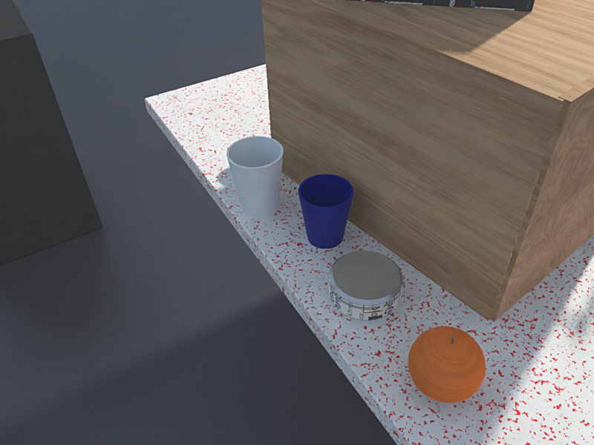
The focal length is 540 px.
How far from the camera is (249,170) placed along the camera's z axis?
0.681 metres

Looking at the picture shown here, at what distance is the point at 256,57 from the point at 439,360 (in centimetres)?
249.6

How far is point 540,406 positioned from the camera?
53.2 cm

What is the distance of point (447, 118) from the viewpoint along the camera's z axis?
52.4 centimetres

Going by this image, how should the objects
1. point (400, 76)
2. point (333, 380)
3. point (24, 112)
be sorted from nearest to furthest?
point (400, 76) → point (333, 380) → point (24, 112)

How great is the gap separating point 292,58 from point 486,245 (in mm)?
327

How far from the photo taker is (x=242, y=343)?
4.799 feet

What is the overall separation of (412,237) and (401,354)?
144 mm

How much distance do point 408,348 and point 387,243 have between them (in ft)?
0.509

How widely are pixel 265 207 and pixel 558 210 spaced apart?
361 millimetres

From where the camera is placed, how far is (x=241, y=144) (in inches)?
28.78

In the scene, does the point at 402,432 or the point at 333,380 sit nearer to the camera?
the point at 402,432

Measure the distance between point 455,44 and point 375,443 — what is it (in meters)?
1.004

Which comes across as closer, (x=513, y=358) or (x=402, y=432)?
(x=402, y=432)

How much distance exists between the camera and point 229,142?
0.897 metres

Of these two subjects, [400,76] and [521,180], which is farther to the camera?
[400,76]

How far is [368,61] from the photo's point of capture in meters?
0.573

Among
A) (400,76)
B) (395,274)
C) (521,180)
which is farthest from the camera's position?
(395,274)

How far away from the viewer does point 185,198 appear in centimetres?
193.5

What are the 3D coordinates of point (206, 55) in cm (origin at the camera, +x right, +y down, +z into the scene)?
(-47.2, -86.5, 280.2)

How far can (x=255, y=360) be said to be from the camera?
1.423 m

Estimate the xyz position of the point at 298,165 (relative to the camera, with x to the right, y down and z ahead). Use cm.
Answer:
(0.3, -8.3, 78.0)

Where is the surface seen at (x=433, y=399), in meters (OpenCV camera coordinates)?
(0.131, 0.171, 0.521)
